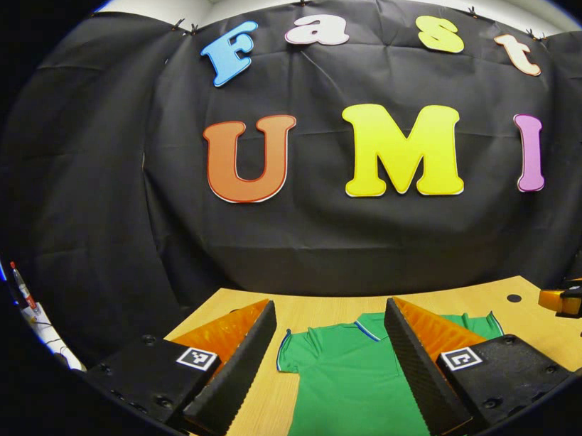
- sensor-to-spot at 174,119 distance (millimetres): 619
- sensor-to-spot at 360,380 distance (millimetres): 276
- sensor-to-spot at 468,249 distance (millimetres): 494
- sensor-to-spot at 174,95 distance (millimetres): 606
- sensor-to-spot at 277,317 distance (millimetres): 529
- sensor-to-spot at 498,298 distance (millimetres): 389
